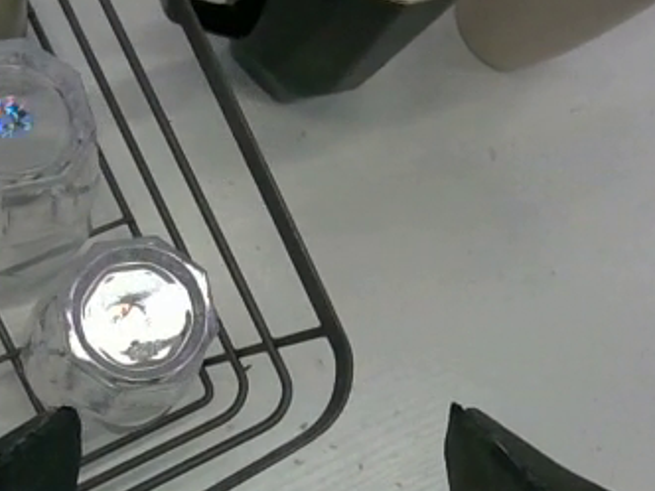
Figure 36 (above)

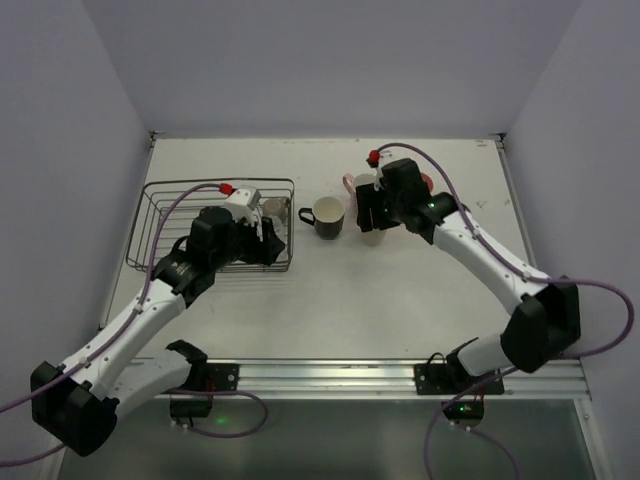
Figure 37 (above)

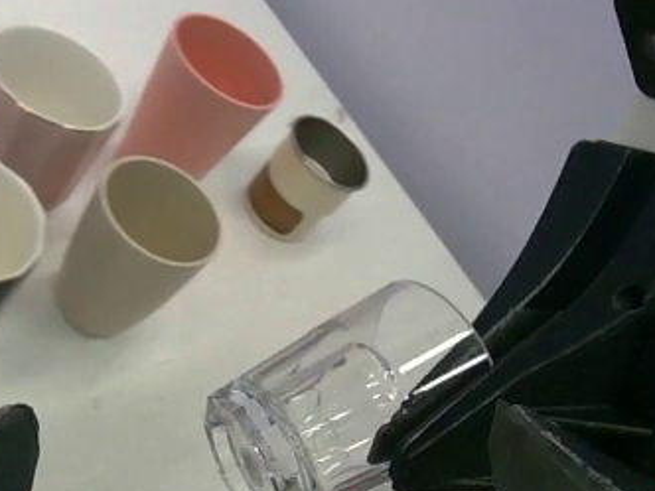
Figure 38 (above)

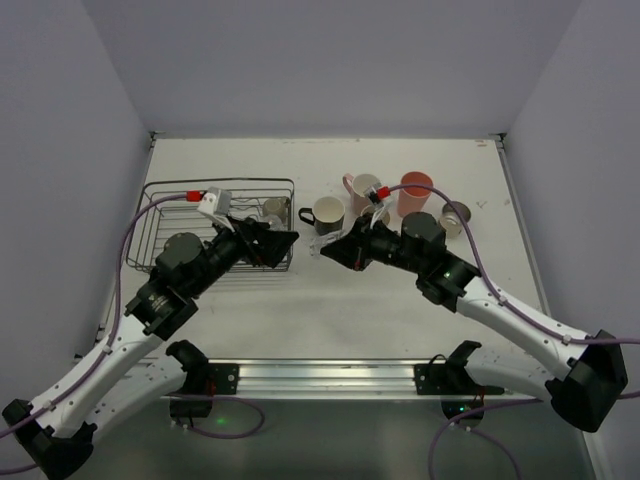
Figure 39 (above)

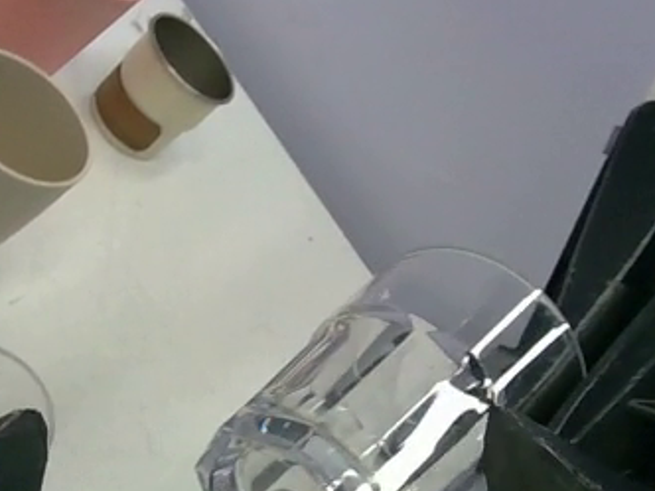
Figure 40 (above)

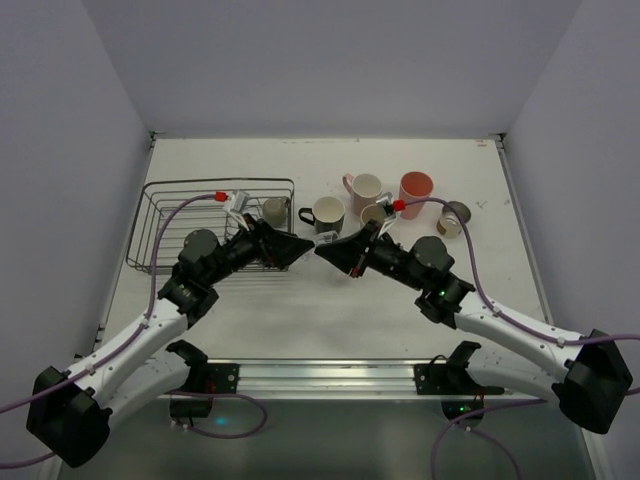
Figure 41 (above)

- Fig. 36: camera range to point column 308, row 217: 13.9 inches
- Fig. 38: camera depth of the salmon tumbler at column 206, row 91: 20.0 inches
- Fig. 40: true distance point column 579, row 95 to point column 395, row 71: 6.9 inches
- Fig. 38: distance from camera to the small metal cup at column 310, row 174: 24.2 inches
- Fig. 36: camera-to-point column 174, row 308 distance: 9.0 inches
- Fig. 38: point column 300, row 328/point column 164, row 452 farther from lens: point column 300, row 328
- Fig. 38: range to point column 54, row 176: 18.1 inches
